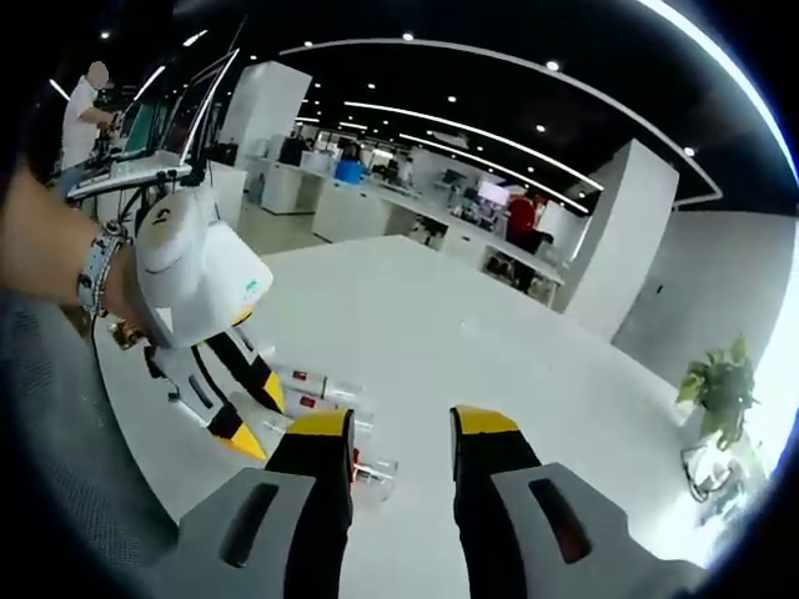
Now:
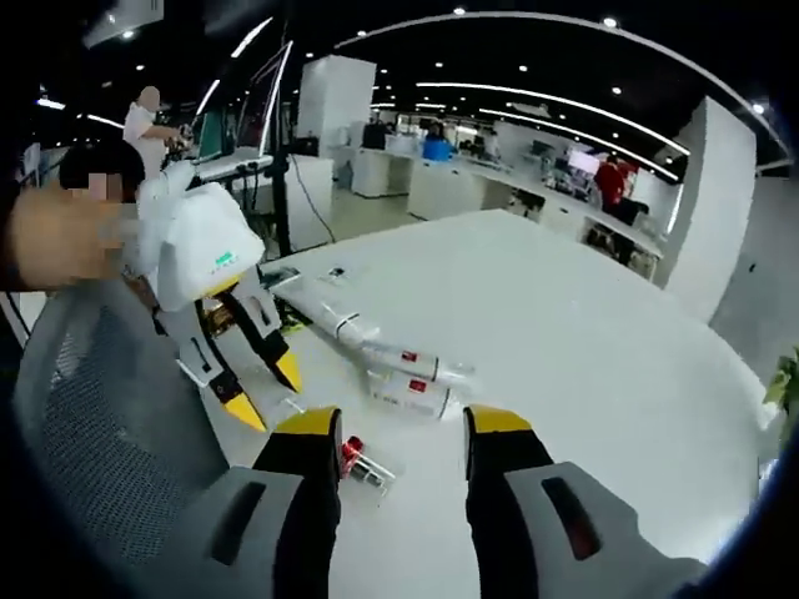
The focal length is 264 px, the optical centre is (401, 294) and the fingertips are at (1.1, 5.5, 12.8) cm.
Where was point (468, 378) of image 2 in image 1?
[357, 396]
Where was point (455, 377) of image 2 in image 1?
[343, 395]
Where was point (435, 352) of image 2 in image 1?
[324, 372]
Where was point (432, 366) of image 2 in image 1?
[320, 384]
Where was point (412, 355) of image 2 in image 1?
[303, 373]
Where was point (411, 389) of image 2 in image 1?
[302, 406]
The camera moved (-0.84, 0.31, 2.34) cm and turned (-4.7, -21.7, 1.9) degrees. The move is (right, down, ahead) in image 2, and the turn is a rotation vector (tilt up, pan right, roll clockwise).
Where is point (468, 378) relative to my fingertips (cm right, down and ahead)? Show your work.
Same point in image 1: (357, 396)
Lens distortion: small
Without the rotation = (357, 396) rotated by (4.7, 21.7, -1.9) degrees = (461, 372)
Parallax in x = 461 - 468 = -7 px, too small to triangulate
Depth by eye ≈ 25.0 cm
Right of the camera ≈ 6.7 cm
Down from the camera ≈ 8.4 cm
Offset = (right, down, depth) - fingertips = (6.7, 8.4, 25.0) - (1.1, 5.5, 12.8) = (5.6, 2.9, 12.2) cm
Between the fingers? no
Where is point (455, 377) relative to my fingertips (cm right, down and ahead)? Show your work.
Same point in image 1: (343, 395)
Lens distortion: small
Without the rotation = (343, 395) rotated by (4.7, 21.7, -1.9) degrees = (447, 370)
Parallax in x = 447 - 455 = -8 px, too small to triangulate
Depth by eye ≈ 24.9 cm
Right of the camera ≈ 5.3 cm
Down from the camera ≈ 8.2 cm
Offset = (right, down, depth) - fingertips = (5.3, 8.2, 24.9) - (1.1, 5.5, 12.8) = (4.2, 2.7, 12.1) cm
Between the fingers? no
